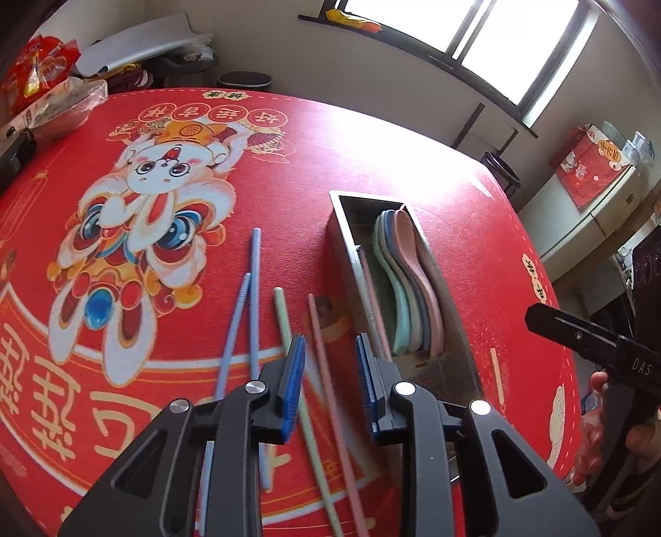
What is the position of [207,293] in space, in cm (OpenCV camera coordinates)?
(-10.0, 1.6, 19.5)

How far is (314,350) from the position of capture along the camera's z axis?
19.8 cm

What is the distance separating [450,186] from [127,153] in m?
0.551

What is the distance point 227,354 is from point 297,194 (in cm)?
19.5

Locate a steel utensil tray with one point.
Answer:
(342, 243)

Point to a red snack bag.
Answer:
(33,70)

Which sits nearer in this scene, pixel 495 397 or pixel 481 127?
pixel 495 397

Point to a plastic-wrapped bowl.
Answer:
(62, 111)

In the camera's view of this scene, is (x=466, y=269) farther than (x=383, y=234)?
Yes

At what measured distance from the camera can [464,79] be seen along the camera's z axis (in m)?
0.878

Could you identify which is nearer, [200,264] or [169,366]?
[169,366]

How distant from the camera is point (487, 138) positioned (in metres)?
1.164

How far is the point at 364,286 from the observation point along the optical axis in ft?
0.639

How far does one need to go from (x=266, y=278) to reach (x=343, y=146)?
27.9 cm

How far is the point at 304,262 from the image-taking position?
240 mm

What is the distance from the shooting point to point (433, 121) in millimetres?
1127

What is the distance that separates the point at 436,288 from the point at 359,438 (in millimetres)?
152

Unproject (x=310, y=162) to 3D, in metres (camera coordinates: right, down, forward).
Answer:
(-0.025, -0.156, 0.329)

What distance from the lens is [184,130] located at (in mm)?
301

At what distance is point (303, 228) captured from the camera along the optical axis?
262mm

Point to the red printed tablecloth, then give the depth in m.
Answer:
(289,173), 0.303 m
